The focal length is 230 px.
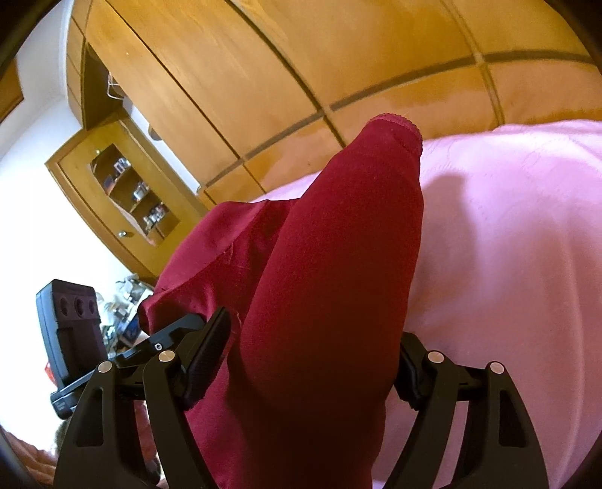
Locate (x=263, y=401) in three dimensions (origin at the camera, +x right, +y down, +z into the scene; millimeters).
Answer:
(-14, 57, 74)

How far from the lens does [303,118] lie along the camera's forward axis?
0.468m

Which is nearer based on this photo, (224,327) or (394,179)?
(224,327)

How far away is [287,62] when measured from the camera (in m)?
0.362

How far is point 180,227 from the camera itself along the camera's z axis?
1843 millimetres

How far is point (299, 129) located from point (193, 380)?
54.9 cm

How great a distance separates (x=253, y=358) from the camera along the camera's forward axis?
3.26 inches

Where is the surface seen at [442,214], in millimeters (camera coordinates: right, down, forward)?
(163, -43, 225)

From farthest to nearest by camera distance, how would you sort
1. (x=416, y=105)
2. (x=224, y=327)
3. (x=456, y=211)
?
(x=416, y=105) → (x=456, y=211) → (x=224, y=327)

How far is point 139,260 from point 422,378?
6.965 feet

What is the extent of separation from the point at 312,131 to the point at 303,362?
522 millimetres

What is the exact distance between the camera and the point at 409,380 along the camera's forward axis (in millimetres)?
67

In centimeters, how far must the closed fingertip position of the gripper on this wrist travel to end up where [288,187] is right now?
52.5

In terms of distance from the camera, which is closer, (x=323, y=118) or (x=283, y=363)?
(x=283, y=363)

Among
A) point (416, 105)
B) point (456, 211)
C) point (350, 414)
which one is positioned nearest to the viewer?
point (350, 414)

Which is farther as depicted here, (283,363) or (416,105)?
(416,105)

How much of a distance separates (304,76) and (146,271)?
193.1 cm

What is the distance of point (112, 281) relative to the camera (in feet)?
4.882

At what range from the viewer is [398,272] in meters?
0.094

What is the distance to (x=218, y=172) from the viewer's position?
75.5 cm

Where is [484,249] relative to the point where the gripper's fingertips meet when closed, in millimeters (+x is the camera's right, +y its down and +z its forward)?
(163, -38, 26)

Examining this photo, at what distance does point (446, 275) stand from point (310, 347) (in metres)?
0.157

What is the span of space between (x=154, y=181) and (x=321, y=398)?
218.0 centimetres

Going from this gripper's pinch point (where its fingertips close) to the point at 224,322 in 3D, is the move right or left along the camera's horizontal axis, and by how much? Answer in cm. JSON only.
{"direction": "left", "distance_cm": 3.5}

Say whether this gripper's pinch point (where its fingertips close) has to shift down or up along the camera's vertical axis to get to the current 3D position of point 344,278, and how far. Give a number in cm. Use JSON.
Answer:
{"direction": "up", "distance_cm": 2.6}

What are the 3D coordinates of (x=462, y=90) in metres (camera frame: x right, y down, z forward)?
(0.286, -0.282, 0.249)

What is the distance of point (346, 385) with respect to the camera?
0.071m
